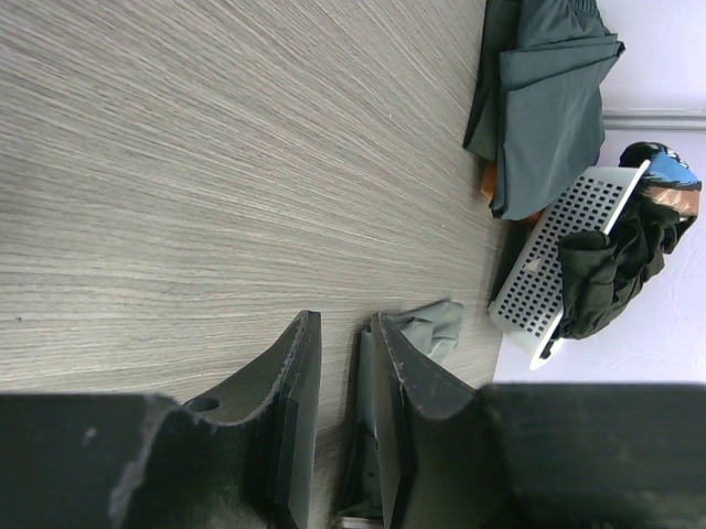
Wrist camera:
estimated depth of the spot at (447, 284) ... 0.548 m.
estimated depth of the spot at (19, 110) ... 0.158 m.
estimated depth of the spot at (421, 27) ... 0.378 m.
